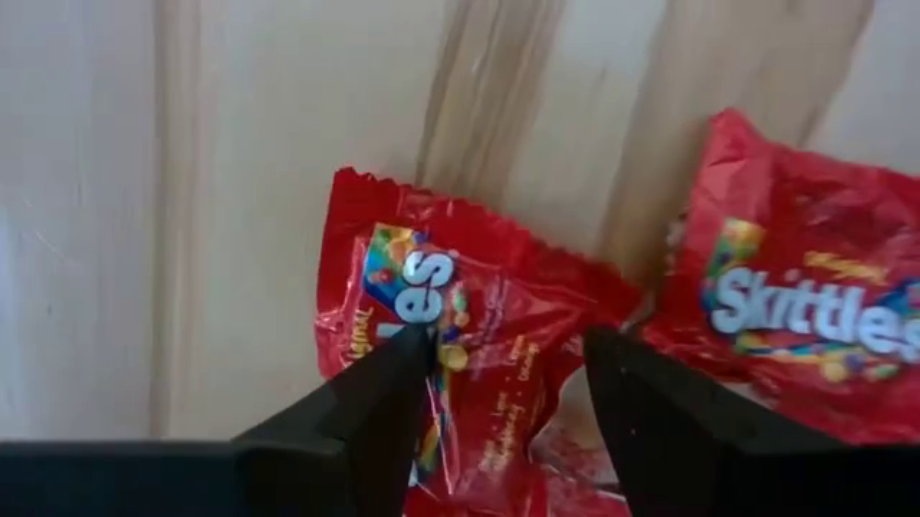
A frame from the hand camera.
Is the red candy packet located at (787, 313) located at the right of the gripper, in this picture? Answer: yes
